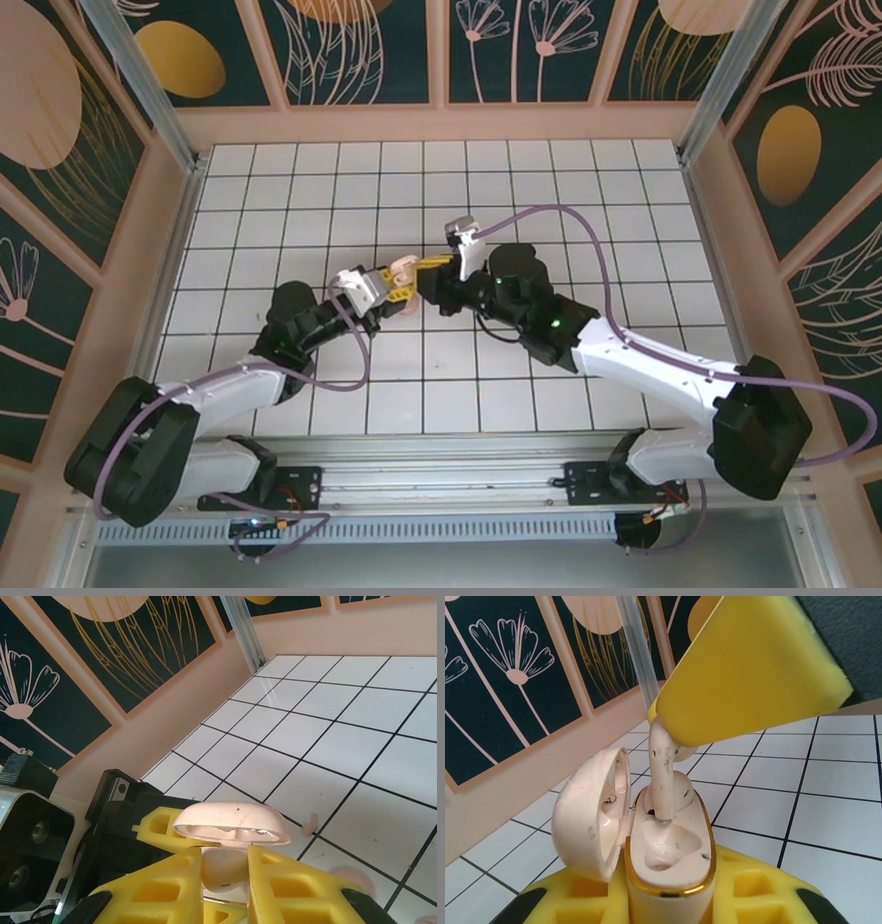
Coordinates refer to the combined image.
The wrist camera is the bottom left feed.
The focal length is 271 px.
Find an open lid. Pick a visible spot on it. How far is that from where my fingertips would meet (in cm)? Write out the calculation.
Where the fingertips would meet: at (224, 862), depth: about 9.3 cm
Open lid: at (232, 825), depth: about 10.6 cm
Forward = object depth - fingertip depth = 10.6 - 9.3 = 1.3 cm
Right of the fingertips: about 0.3 cm
Down from the fingertips: about -1.0 cm
Total distance = sqrt(forward^2 + right^2 + down^2) = sqrt(1.3^2 + 0.3^2 + (-1.0)^2) = 1.7 cm
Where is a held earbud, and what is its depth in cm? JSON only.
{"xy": [313, 824], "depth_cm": 35.6}
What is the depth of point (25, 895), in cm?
10.3
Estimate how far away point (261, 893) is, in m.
0.062
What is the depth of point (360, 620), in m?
0.523
